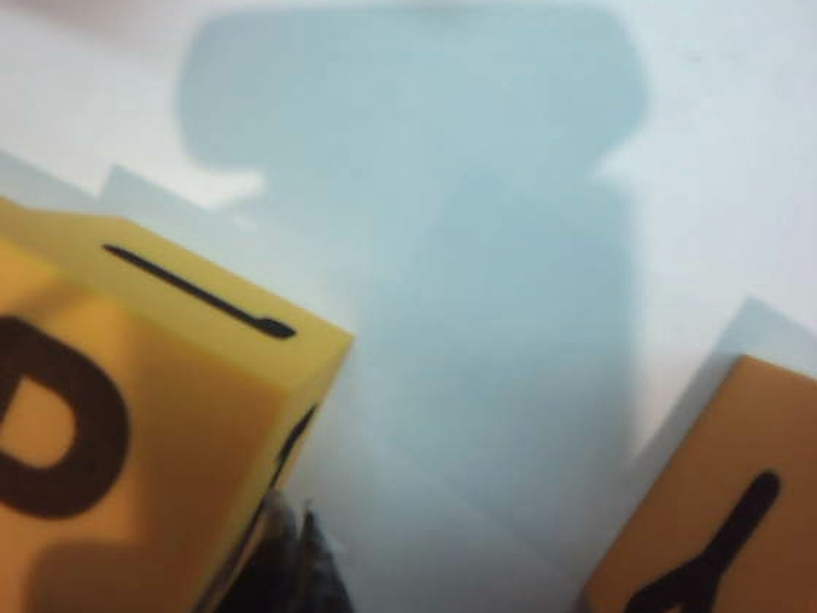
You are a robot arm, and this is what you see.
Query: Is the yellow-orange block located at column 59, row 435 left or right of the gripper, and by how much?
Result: My estimate is 2.6cm to the left.
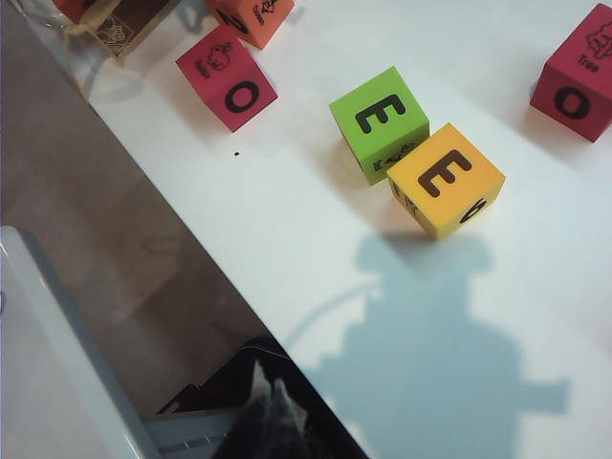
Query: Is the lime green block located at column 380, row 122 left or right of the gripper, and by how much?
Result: My estimate is 5.0cm to the right.
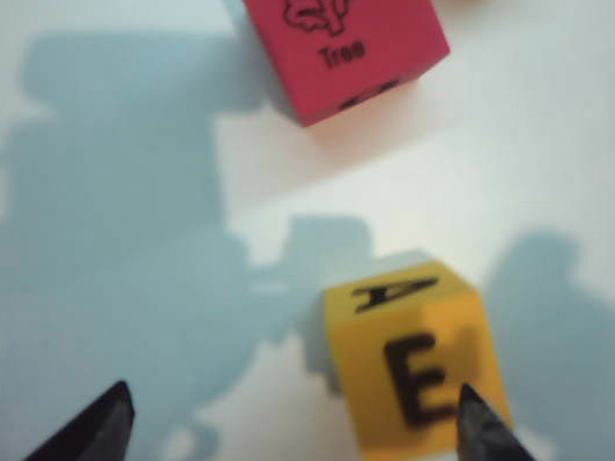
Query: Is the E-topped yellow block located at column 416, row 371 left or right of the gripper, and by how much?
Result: My estimate is 3.2cm to the right.
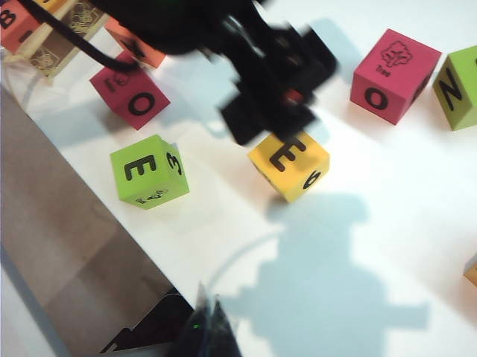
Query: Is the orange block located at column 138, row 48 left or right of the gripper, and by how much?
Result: My estimate is 11.5cm to the left.
